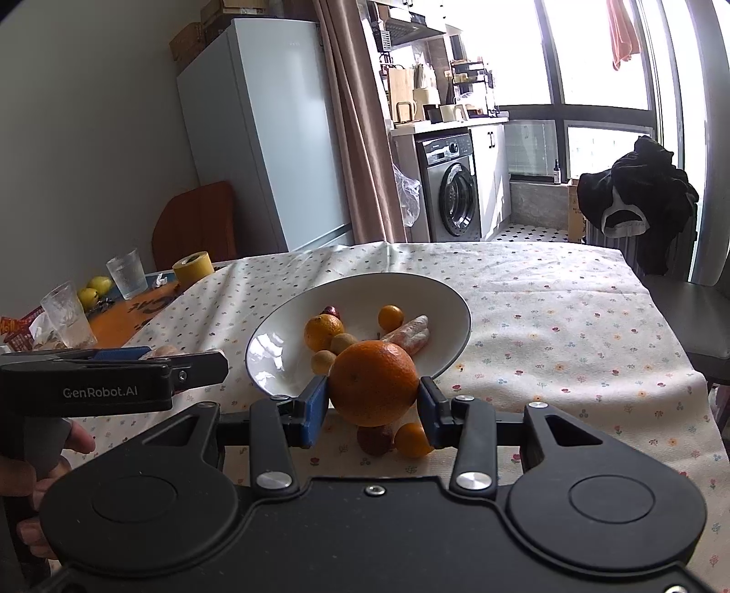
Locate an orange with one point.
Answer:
(373,383)

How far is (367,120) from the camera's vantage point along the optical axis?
119.4 cm

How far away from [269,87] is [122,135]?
664 millimetres

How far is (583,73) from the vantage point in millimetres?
1725

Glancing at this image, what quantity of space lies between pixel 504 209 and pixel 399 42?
153.8cm

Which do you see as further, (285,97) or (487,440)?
(285,97)

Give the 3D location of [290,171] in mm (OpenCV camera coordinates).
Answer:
(-284, -434, 1064)

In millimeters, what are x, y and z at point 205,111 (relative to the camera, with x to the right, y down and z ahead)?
(-645, -717, 1027)

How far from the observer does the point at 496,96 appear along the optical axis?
2.305 meters

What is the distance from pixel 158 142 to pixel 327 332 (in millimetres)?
1350

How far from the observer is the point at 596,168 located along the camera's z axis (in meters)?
2.100

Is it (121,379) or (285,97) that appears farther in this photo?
(285,97)

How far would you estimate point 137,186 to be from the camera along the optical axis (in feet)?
3.527

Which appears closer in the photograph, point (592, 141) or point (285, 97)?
point (285, 97)

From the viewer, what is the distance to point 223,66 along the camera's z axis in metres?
0.854

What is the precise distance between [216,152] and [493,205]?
6.270ft

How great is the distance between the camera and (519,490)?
51 mm

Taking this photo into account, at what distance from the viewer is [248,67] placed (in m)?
0.832
